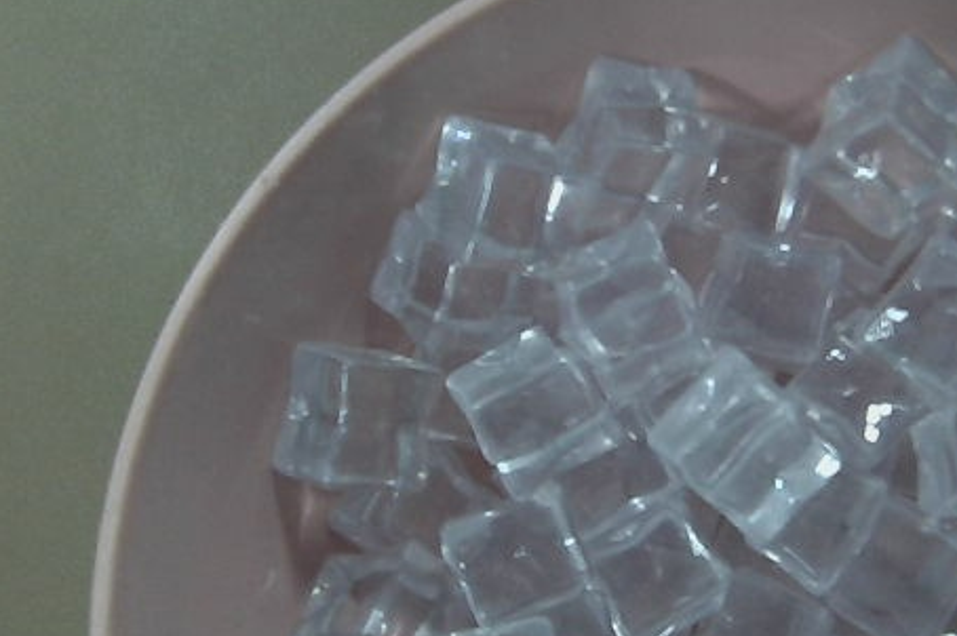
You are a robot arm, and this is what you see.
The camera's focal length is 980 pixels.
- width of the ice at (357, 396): 2.0 centimeters.
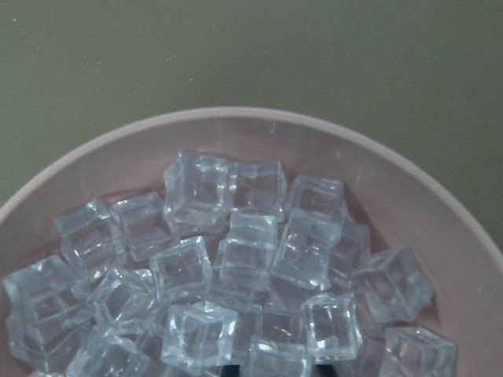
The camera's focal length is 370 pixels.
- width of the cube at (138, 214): 1.7 centimeters.
